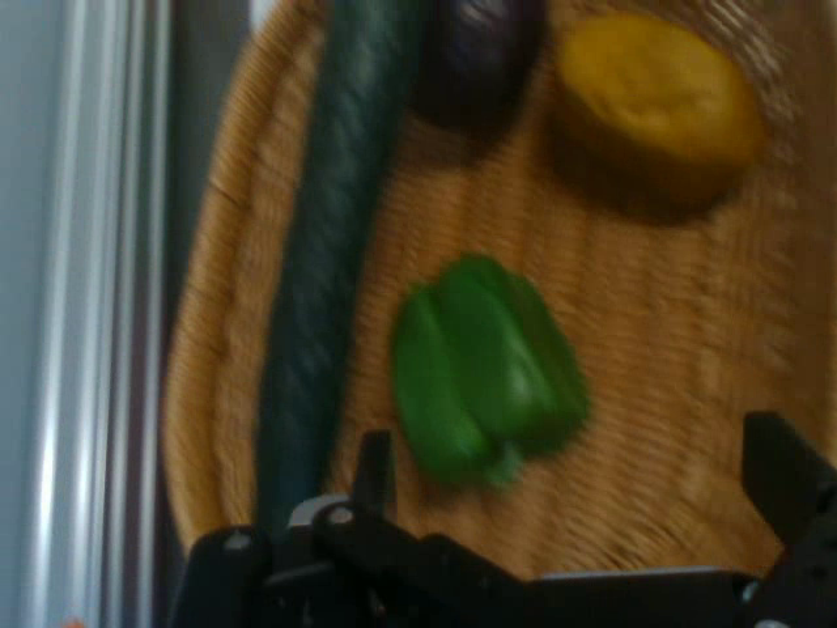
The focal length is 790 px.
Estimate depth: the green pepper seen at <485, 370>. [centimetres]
Close to 30.2 centimetres.
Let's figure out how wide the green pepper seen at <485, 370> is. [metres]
The green pepper seen at <485, 370>: about 0.075 metres.
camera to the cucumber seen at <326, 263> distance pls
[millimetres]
I'd estimate 292 millimetres.
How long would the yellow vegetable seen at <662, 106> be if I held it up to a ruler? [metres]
It's about 0.092 metres long.
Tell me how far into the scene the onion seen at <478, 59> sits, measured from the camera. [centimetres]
I'd estimate 34.0 centimetres.
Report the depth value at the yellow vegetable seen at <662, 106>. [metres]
Estimated at 0.305 metres.
